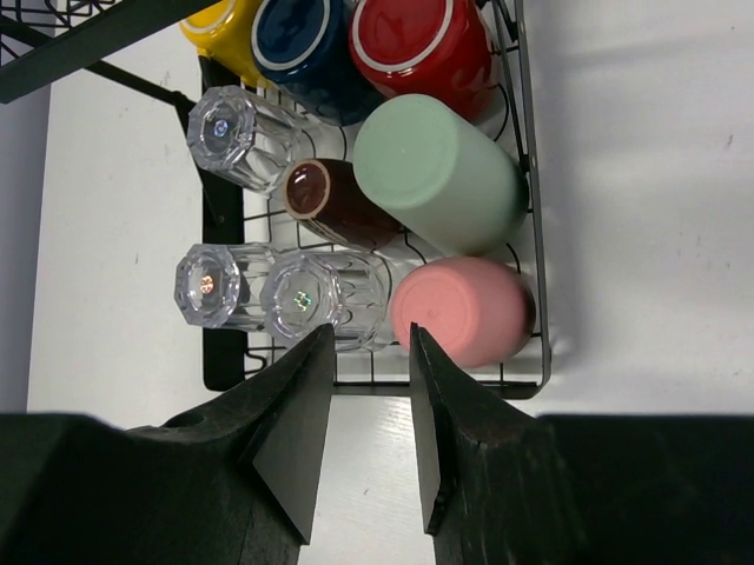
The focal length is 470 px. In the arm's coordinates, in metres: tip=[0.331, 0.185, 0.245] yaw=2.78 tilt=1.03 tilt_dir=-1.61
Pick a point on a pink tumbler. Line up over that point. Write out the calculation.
Pink tumbler: at (469, 300)
Going straight down, the gripper lands at: (469, 330)
Error right in the picture ≈ 0.001 m
Error up in the picture ≈ 0.015 m
Picture right, in the arm's axes = (cos(yaw), sin(yaw)) = (cos(2.78), sin(2.78)) = (-0.935, 0.354)
Picture up, in the arm's axes = (-sin(yaw), cos(yaw)) = (-0.354, -0.935)
Move = error right * picture right + error up * picture up = 0.001 * (-0.935, 0.354) + 0.015 * (-0.354, -0.935) = (-0.006, -0.014) m
New position = tip + move = (0.331, 0.185) + (-0.006, -0.014) = (0.325, 0.171) m
Length of the move = sqrt((-0.006)^2 + (-0.014)^2) = 0.015 m
Lined up already (within 0.02 m)? 0.015 < 0.02, so yes
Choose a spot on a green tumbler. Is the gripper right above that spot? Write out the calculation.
Green tumbler: at (428, 167)
Going straight down, the gripper lands at: (469, 330)
Error right in the picture ≈ -0.012 m
Error up in the picture ≈ 0.080 m
Picture right, in the arm's axes = (cos(yaw), sin(yaw)) = (cos(2.78), sin(2.78)) = (-0.935, 0.354)
Picture up, in the arm's axes = (-sin(yaw), cos(yaw)) = (-0.354, -0.935)
Move = error right * picture right + error up * picture up = -0.012 * (-0.935, 0.354) + 0.080 * (-0.354, -0.935) = (-0.017, -0.079) m
New position = tip + move = (0.331, 0.185) + (-0.017, -0.079) = (0.314, 0.106) m
Length of the move = sqrt((-0.017)^2 + (-0.079)^2) = 0.081 m
Lined up (within 0.02 m)? 0.081 >= 0.02, so no
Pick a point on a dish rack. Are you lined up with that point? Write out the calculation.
Dish rack: at (365, 371)
Going straight down, the gripper lands at: (469, 330)
Error right in the picture ≈ -0.136 m
Error up in the picture ≈ -0.042 m
Picture right, in the arm's axes = (cos(yaw), sin(yaw)) = (cos(2.78), sin(2.78)) = (-0.935, 0.354)
Picture up, in the arm's axes = (-sin(yaw), cos(yaw)) = (-0.354, -0.935)
Move = error right * picture right + error up * picture up = -0.136 * (-0.935, 0.354) + (-0.042) * (-0.354, -0.935) = (0.142, -0.009) m
New position = tip + move = (0.331, 0.185) + (0.142, -0.009) = (0.473, 0.176) m
Length of the move = sqrt(0.142^2 + (-0.009)^2) = 0.142 m
Lined up (within 0.02 m)? 0.142 >= 0.02, so no
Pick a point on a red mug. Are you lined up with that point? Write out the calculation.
Red mug: at (430, 47)
Going straight down, the gripper lands at: (469, 330)
Error right in the picture ≈ -0.027 m
Error up in the picture ≈ 0.170 m
Picture right, in the arm's axes = (cos(yaw), sin(yaw)) = (cos(2.78), sin(2.78)) = (-0.935, 0.354)
Picture up, in the arm's axes = (-sin(yaw), cos(yaw)) = (-0.354, -0.935)
Move = error right * picture right + error up * picture up = -0.027 * (-0.935, 0.354) + 0.170 * (-0.354, -0.935) = (-0.035, -0.169) m
New position = tip + move = (0.331, 0.185) + (-0.035, -0.169) = (0.296, 0.016) m
Length of the move = sqrt((-0.035)^2 + (-0.169)^2) = 0.173 m
Lined up (within 0.02 m)? 0.173 >= 0.02, so no
